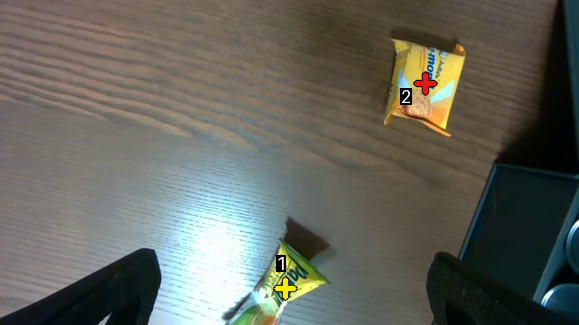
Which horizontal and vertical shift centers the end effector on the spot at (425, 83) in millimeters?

108 millimeters to the right and 26 millimeters up.

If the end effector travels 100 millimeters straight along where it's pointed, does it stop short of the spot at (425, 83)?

Yes

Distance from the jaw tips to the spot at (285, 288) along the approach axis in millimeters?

That'd be 106 millimeters.

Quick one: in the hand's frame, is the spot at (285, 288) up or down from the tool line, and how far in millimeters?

Move 133 millimeters down.

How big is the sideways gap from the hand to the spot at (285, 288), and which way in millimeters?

Close to 5 millimeters to the left.

